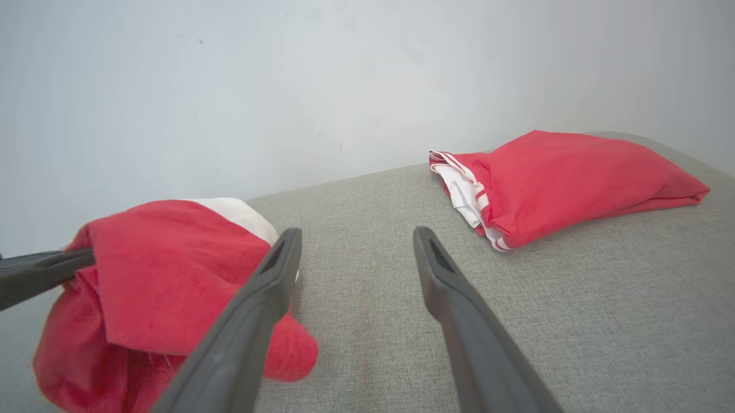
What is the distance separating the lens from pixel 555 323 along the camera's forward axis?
173 millimetres

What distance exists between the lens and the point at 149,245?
131mm

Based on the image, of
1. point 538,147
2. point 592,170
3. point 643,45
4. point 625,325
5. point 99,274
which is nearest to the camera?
point 99,274

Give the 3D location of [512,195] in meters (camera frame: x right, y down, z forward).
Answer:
(0.119, -0.006, 0.231)

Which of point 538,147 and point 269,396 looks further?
point 538,147

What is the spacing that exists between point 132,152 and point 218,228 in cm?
58.8

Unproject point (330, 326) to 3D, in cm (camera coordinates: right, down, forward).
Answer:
(-2.7, 8.9, 20.5)

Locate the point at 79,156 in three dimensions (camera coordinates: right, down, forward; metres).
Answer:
(-0.632, -0.102, 0.593)

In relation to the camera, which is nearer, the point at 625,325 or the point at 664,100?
the point at 625,325

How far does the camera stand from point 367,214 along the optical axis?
315 mm

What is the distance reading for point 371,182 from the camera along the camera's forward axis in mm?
391

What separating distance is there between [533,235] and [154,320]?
22.8 cm

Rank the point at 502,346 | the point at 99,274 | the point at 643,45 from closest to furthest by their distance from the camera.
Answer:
1. the point at 502,346
2. the point at 99,274
3. the point at 643,45

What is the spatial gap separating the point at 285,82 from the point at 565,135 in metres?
0.44

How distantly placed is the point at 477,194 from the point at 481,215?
0.02m

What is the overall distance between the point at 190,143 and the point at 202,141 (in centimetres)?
2.8

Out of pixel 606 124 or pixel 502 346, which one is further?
pixel 606 124

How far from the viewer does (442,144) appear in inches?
21.46

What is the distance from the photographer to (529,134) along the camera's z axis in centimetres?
34.1

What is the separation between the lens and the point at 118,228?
134mm

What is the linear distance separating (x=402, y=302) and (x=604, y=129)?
1.826 ft

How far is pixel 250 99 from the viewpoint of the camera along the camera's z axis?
51.8cm

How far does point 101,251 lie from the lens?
12.3 cm
